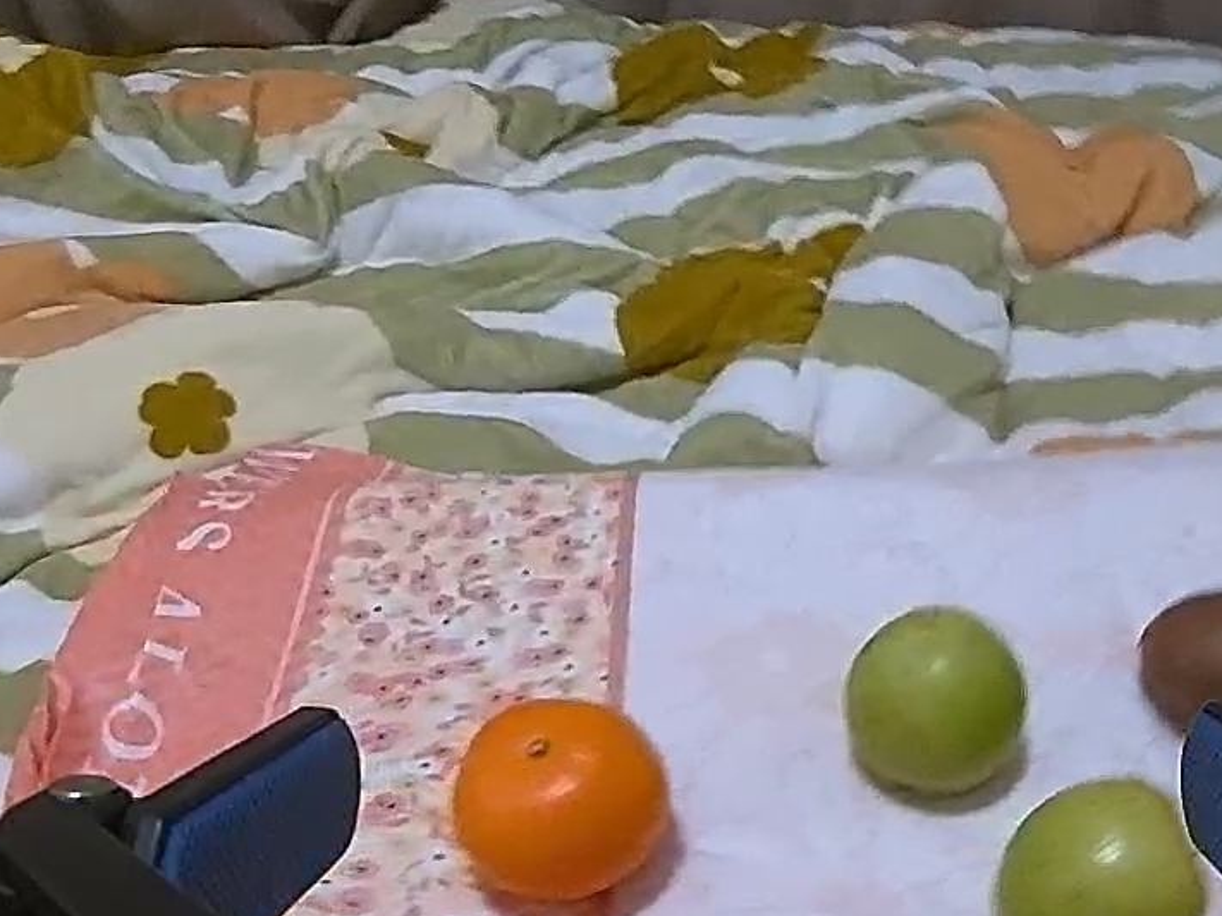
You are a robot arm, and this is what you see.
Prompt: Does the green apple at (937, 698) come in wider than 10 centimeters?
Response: No

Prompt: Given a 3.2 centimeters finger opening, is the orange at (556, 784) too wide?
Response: Yes

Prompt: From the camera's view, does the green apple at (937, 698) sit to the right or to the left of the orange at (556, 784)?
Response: Right

